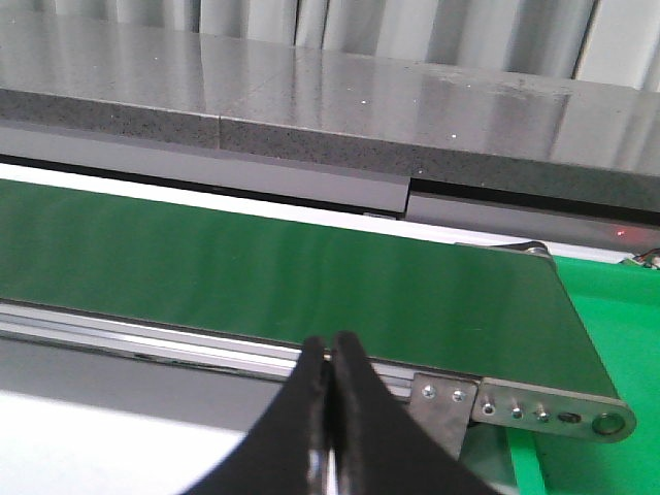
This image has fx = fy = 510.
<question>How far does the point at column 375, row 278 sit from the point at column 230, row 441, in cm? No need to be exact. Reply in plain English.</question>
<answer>A string stretched from the point at column 230, row 441 to the point at column 375, row 278 would measure 14 centimeters.</answer>
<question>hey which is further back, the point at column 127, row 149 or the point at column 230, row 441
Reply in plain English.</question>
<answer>Out of the point at column 127, row 149 and the point at column 230, row 441, the one further from the camera is the point at column 127, row 149.</answer>
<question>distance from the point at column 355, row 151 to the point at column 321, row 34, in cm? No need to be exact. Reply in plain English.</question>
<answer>The direct distance between the point at column 355, row 151 and the point at column 321, row 34 works out to 62 centimeters.</answer>
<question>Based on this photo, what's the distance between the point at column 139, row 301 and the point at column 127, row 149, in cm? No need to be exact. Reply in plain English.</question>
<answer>The point at column 139, row 301 and the point at column 127, row 149 sit about 35 centimeters from each other.</answer>
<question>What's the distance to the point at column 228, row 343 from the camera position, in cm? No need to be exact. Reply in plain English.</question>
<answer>From where the picture was taken, the point at column 228, row 343 is about 28 centimeters away.</answer>
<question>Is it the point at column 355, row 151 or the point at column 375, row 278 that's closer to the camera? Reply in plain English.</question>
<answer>Of the point at column 355, row 151 and the point at column 375, row 278, the one in front from the camera's view is the point at column 375, row 278.</answer>
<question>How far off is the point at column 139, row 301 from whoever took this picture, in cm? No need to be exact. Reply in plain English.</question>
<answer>The point at column 139, row 301 sits 30 centimeters from the camera.</answer>
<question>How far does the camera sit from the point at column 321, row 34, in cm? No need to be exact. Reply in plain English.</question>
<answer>From the lens, the point at column 321, row 34 is about 108 centimeters away.</answer>
